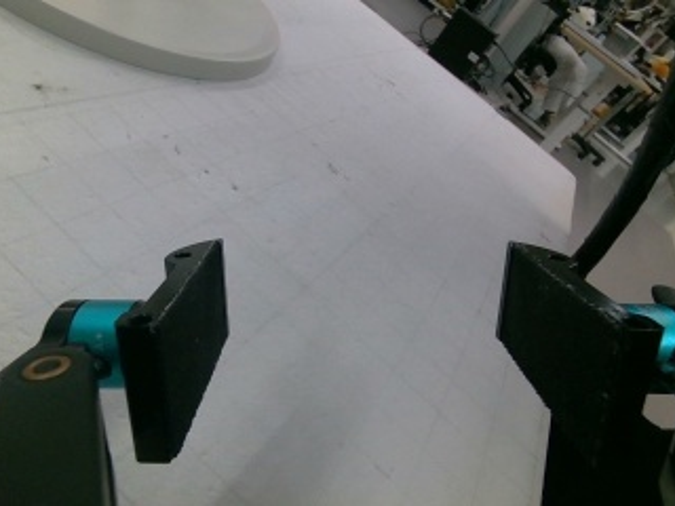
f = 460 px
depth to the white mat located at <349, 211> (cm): 24.4
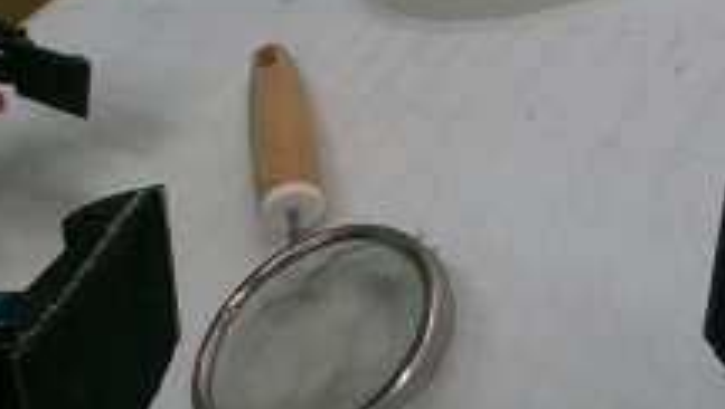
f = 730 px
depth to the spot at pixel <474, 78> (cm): 25.1
